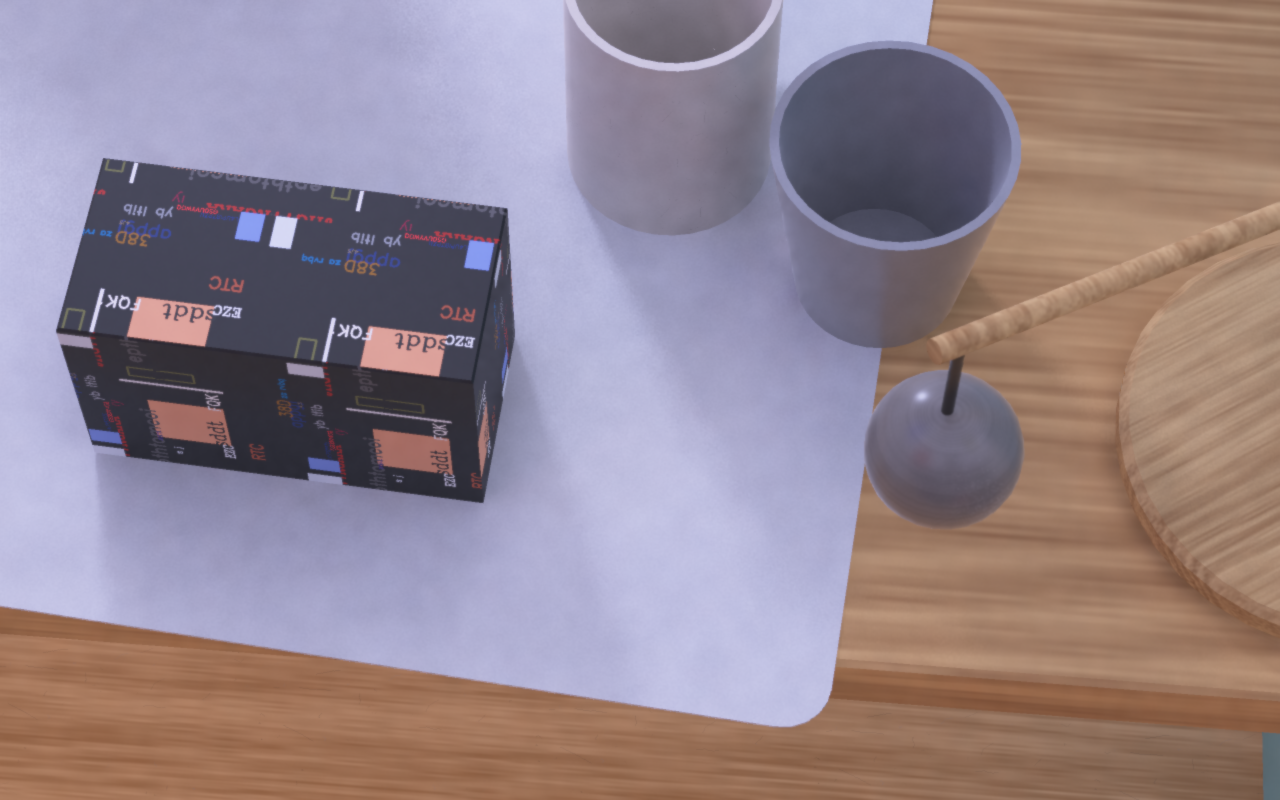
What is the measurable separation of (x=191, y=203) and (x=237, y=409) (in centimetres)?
6.6

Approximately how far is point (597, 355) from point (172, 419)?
0.144 metres

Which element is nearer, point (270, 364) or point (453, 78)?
point (270, 364)

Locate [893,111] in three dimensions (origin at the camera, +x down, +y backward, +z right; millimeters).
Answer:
(-94, -996, 83)

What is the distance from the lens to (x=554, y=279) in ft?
3.360

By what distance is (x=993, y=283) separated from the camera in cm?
102.6

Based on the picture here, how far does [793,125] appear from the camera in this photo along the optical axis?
97.3 cm

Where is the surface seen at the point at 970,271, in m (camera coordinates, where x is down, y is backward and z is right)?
(-0.043, -1.028, 0.112)

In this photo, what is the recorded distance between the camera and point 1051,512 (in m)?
0.984

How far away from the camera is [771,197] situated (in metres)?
1.041

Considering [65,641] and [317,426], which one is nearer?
[317,426]

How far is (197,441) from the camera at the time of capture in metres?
0.973

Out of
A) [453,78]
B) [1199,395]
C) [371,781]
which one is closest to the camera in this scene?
[1199,395]

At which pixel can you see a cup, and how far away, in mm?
[889,180], 1022 mm

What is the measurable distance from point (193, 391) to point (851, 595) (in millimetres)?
217

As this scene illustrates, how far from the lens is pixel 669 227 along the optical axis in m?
1.029

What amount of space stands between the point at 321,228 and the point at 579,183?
0.127 meters

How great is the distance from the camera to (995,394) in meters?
0.806
